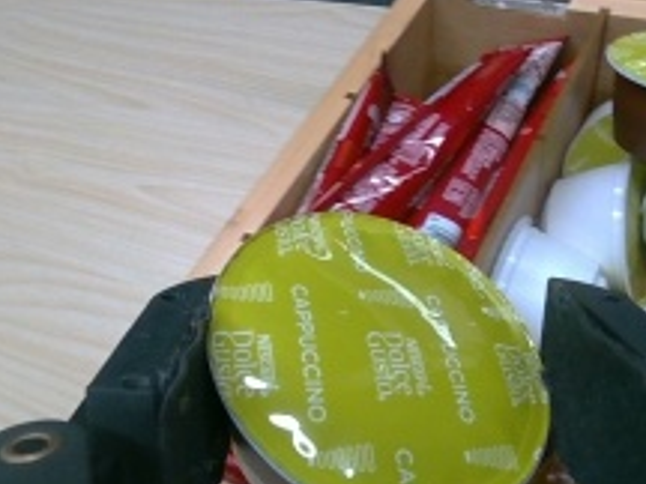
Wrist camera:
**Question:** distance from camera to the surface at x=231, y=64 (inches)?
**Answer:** about 15.6 in

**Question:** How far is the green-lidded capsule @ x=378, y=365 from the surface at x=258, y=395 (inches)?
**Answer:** about 0.6 in

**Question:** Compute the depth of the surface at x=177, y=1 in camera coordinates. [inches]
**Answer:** about 17.9 in

